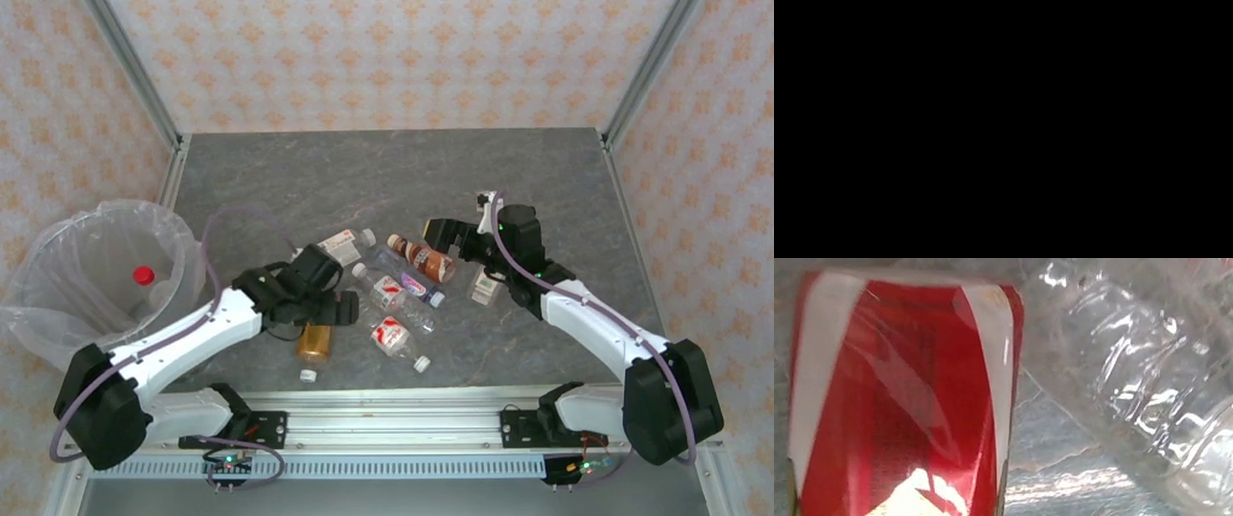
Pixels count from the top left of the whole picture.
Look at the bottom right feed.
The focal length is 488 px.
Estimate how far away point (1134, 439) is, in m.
0.18
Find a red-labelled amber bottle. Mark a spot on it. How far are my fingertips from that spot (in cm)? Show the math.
Where the fingertips would meet: pixel (996, 510), depth ≈ 9.4 cm
Red-labelled amber bottle: pixel (904, 441), depth ≈ 12.8 cm
Forward = object depth − fingertip depth = 12.8 − 9.4 = 3.4 cm
Right of the fingertips ≈ -2.4 cm
Down from the fingertips ≈ -0.6 cm
Straight-line distance = √(forward² + right² + down²) = √(3.4² + (-2.4)² + (-0.6)²) = 4.2 cm
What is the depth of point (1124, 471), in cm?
21.4
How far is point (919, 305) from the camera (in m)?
0.13
